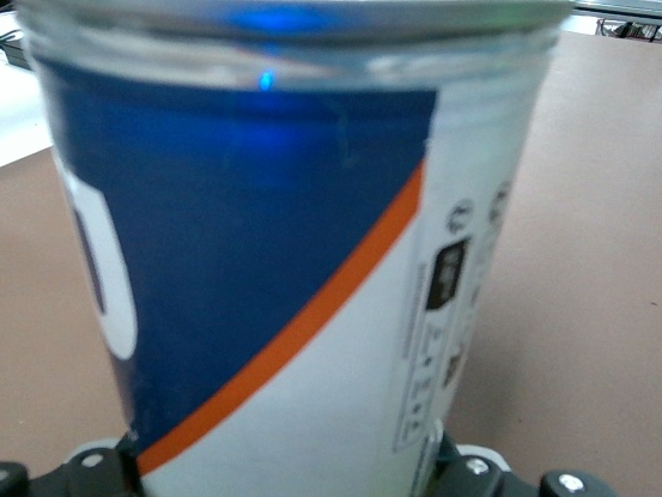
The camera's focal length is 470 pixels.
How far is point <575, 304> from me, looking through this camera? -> 0.321 m
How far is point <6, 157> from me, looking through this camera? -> 0.449 m
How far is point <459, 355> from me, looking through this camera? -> 0.114 m
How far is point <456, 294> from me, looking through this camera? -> 0.087 m
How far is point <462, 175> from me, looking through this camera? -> 0.072 m
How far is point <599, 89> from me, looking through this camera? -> 0.699 m
